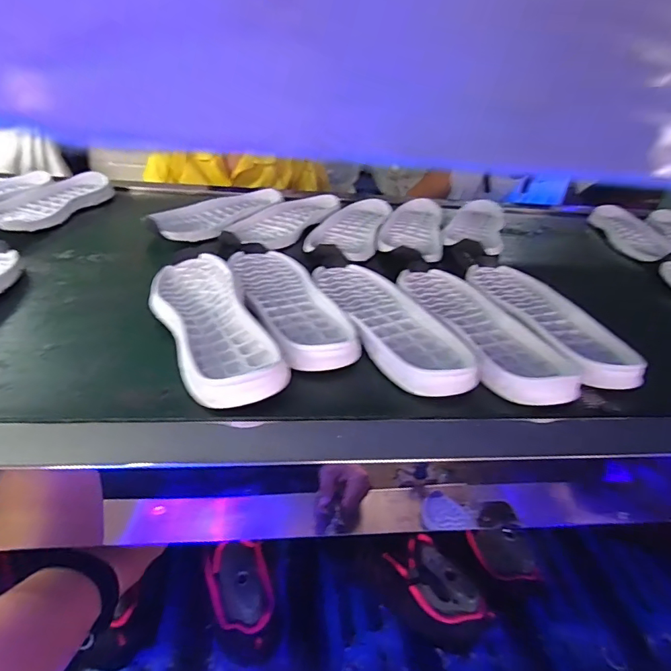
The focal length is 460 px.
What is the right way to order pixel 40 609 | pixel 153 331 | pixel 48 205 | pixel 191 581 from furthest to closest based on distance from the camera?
pixel 48 205 > pixel 191 581 > pixel 153 331 > pixel 40 609

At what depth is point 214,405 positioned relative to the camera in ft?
1.200

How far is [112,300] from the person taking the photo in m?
0.511

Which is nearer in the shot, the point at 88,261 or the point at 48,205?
the point at 88,261

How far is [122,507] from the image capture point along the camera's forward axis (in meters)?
0.648

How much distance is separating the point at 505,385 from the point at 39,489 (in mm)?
413

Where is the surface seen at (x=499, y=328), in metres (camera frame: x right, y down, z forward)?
(0.181, -0.008, 0.507)

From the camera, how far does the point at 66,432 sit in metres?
0.436

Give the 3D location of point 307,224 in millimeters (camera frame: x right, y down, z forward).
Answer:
(-45, -178, 734)

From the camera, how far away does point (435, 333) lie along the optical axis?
1.556ft

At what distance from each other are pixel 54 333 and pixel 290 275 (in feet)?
0.908

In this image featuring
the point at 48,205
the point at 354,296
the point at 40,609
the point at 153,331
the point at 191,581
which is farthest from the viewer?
the point at 48,205

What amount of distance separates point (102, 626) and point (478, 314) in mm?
478

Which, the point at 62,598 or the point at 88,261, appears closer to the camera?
the point at 62,598

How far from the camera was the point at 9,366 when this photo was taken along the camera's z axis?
40.1 cm

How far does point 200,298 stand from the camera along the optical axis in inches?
20.28

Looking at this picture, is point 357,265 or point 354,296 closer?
point 354,296

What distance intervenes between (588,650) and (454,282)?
509mm

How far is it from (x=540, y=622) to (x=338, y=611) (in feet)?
0.906

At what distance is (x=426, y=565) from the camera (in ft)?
1.808

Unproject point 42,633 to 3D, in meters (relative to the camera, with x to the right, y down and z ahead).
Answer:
(-0.211, 0.215, 0.330)

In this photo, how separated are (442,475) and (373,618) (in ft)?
0.897

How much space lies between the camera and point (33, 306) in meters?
0.487
